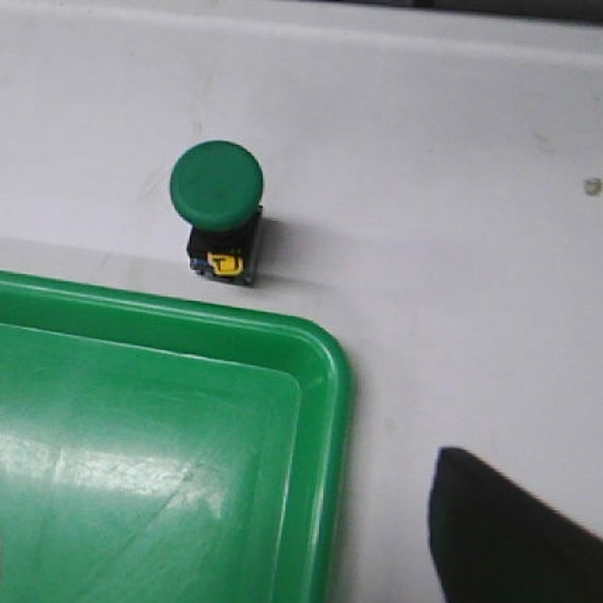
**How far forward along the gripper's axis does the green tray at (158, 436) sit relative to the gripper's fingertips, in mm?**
189 mm

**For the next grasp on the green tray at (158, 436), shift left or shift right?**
left

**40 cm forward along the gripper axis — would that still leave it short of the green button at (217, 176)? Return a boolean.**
false

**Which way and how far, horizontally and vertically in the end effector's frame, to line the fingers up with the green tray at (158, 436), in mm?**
27 mm left, then 95 mm down

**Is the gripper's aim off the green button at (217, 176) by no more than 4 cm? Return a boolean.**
true

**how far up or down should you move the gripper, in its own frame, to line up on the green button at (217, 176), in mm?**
28 mm up

